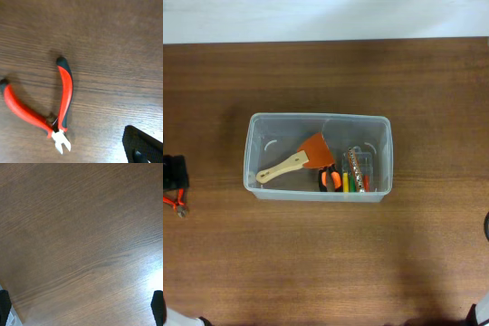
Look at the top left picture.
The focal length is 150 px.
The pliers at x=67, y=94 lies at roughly 6.2 inches from the camera.
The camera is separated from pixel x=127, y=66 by 6.9 inches.
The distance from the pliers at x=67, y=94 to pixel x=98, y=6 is 3.9 inches.
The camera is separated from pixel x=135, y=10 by 6.6 inches.
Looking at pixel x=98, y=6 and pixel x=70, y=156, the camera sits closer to pixel x=98, y=6.
